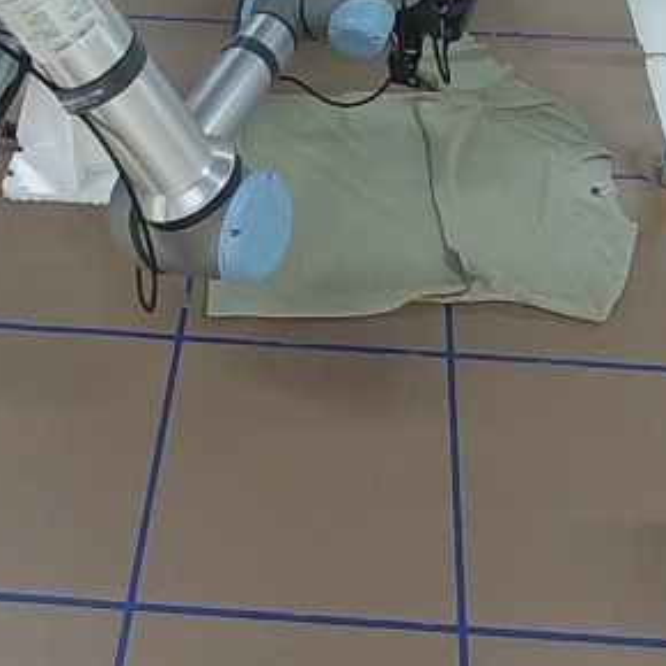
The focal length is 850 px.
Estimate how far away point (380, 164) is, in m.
1.465
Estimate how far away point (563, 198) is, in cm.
142.1
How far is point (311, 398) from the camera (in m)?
1.193
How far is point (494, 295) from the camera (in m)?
1.283
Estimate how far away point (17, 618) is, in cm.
101.2
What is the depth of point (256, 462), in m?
1.131
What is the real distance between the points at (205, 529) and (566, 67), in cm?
115.3
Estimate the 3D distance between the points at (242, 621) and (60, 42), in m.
0.664
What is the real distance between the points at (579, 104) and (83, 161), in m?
0.906
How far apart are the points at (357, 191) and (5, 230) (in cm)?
58.1
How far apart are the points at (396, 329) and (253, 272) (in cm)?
44.4
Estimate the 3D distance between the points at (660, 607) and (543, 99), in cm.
95.2
